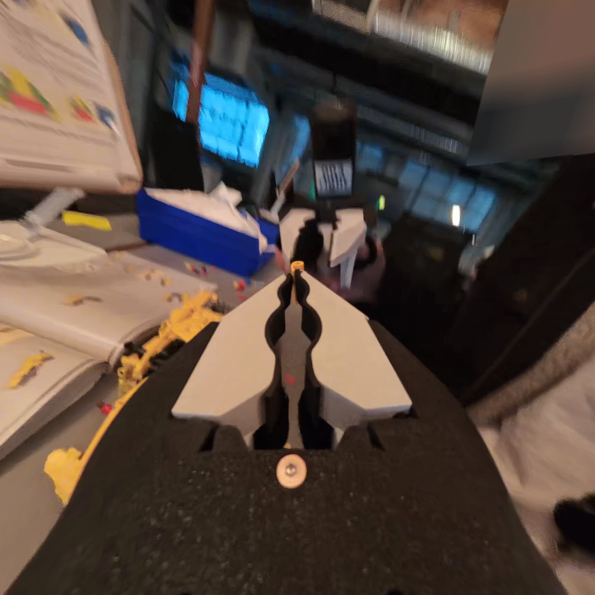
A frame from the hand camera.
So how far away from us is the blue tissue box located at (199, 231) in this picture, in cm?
About 53.8 cm from the camera.
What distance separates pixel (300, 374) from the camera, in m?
Approximately 0.338 m.
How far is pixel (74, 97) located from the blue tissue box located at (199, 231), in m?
About 0.255 m.
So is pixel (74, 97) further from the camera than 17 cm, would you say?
yes
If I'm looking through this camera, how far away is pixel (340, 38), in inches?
Looks like 114.1 in.
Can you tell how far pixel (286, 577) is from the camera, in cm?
About 3.8 cm from the camera.
